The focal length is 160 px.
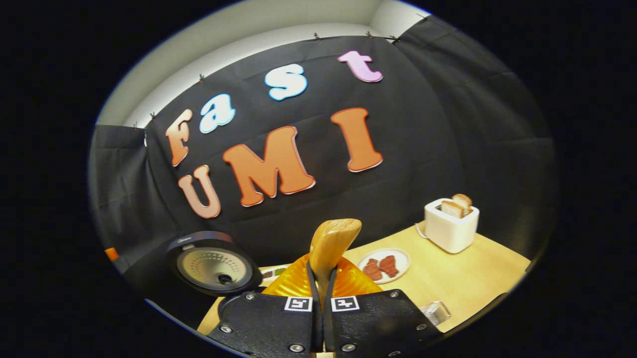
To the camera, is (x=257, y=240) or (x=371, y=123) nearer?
(x=371, y=123)

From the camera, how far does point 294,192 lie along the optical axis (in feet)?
2.24

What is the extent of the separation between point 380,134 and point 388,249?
0.56m

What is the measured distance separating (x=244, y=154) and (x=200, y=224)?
0.57 metres

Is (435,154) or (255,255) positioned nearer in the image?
(435,154)

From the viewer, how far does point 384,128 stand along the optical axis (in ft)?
2.10

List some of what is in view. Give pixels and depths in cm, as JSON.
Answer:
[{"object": "wooden spoon", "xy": [331, 243], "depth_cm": 9.8}]

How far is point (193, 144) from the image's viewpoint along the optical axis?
62.5 centimetres

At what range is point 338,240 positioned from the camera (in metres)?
0.10

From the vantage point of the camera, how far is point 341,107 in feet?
2.04

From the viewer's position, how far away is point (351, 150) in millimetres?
656

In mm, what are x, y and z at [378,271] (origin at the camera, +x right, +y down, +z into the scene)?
(207, 352, 450)

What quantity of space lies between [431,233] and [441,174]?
405mm

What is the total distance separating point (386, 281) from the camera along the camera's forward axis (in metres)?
0.39

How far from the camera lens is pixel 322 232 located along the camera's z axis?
10.0cm

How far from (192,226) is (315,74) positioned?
3.952 feet

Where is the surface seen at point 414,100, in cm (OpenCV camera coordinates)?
(50.2, -49.2, 61.7)
